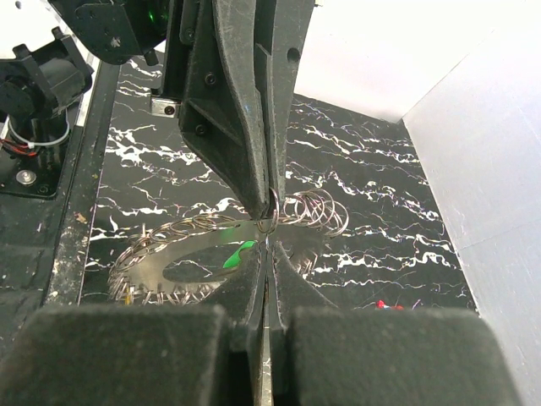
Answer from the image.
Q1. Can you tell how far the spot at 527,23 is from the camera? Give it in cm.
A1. 65.3 centimeters

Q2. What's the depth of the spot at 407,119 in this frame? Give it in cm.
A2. 90.2 centimeters

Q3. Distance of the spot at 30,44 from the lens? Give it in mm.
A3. 323 millimeters

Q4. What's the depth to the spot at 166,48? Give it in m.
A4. 0.180 meters

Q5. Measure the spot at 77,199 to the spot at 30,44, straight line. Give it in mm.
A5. 189 millimeters

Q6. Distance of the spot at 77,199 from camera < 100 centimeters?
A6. Yes

